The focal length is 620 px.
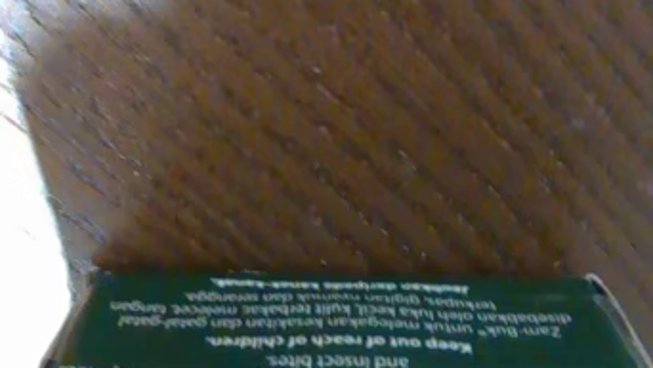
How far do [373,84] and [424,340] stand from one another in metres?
0.028

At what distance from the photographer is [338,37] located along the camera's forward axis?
0.210 ft

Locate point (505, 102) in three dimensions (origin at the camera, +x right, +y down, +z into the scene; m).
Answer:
(0.019, -0.009, 0.067)

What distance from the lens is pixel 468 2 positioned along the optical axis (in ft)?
0.207

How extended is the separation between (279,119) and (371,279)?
23mm

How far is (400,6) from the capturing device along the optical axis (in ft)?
0.206

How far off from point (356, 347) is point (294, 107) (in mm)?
26

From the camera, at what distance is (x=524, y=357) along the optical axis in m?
0.064

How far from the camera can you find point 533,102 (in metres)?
0.067

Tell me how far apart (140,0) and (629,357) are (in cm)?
6.2

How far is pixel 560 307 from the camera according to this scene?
0.234 feet

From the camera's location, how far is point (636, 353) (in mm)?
66

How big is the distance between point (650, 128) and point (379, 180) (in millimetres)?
30

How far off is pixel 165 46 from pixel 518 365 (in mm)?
49

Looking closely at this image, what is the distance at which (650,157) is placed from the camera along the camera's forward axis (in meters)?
0.071

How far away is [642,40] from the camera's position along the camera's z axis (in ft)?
0.213

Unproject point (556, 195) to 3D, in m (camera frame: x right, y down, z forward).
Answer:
(0.027, 0.001, 0.073)

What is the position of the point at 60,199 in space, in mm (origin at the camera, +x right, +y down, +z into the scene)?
(-31, 2, 72)
